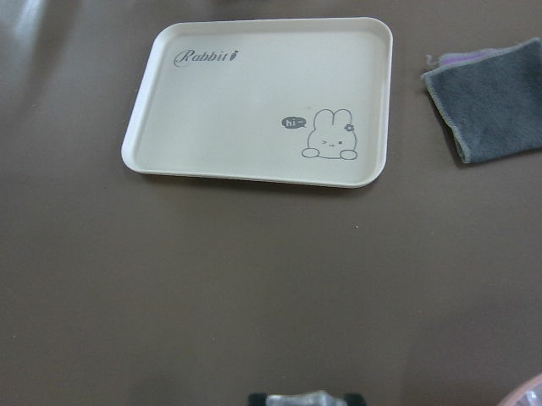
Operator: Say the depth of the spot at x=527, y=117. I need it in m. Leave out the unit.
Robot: 0.391
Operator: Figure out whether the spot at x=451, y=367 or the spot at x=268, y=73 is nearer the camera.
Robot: spot at x=451, y=367
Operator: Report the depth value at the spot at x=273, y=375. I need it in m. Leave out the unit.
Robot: 0.362
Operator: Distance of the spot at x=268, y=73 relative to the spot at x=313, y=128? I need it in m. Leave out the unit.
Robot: 0.101
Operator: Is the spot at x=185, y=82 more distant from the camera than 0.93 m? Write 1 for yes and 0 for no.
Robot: 0
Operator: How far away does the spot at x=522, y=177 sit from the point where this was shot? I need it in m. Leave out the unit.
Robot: 0.381
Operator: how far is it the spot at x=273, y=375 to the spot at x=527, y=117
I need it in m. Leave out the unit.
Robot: 0.355
